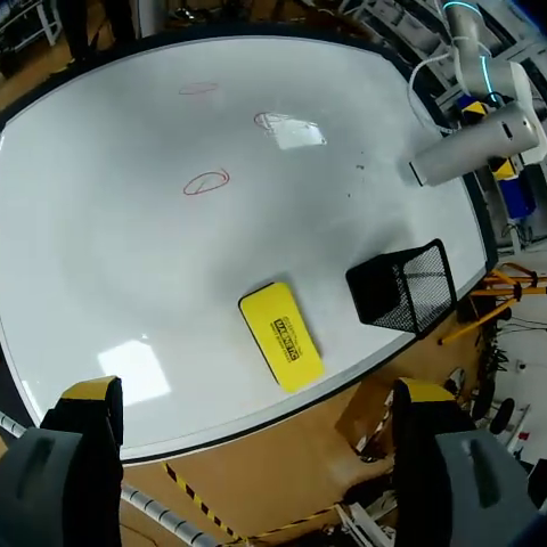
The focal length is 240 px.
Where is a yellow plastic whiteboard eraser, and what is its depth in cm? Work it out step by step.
Location: (270, 312)
Opposite edges: (259, 349), (304, 326)
Apparent size = √((304 − 259)² + (349 − 326)²) = 51 px
True size ≈ 4.9 cm
Distance from the camera = focal length × true size / apparent size = 240 × 4.9 / 51 = 23.1 cm
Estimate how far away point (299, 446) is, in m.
1.045
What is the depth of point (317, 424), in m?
1.069
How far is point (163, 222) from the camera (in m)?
0.235
